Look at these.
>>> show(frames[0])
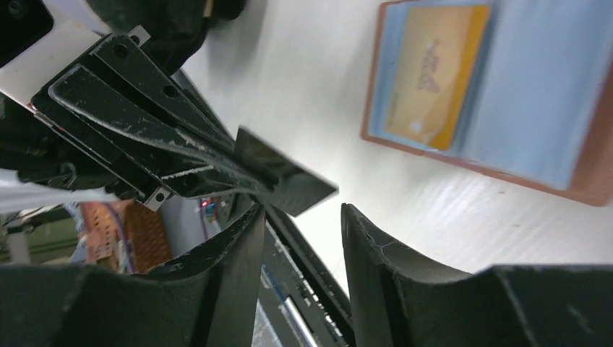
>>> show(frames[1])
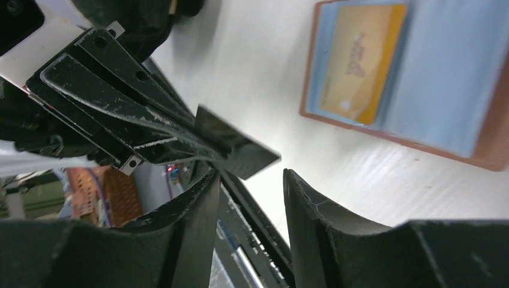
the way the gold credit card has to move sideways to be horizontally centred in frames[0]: left.
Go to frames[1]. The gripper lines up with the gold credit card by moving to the right.
